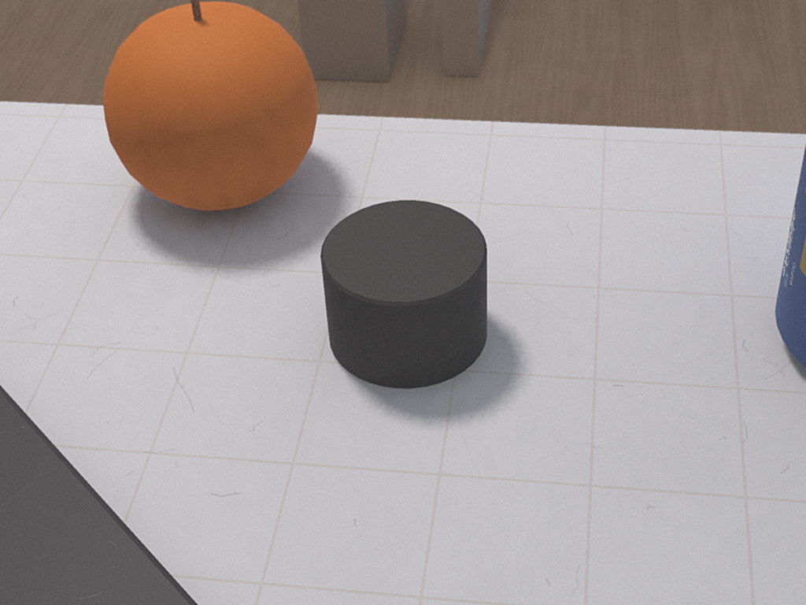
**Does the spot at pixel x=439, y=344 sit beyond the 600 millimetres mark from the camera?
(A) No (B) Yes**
A

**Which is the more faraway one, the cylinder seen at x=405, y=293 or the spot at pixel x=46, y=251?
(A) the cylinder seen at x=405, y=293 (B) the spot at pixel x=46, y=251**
B

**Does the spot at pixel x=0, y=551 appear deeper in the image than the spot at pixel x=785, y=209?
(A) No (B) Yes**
A

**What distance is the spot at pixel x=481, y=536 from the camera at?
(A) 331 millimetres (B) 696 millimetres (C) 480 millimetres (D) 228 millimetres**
A

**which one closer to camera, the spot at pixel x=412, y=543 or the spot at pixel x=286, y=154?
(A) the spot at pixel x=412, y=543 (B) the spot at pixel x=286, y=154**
A

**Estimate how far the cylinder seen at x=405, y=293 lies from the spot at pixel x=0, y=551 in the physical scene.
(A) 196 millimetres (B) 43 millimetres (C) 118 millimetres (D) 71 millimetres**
C

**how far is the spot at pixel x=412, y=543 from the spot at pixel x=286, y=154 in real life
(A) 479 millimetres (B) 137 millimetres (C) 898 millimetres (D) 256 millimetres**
B

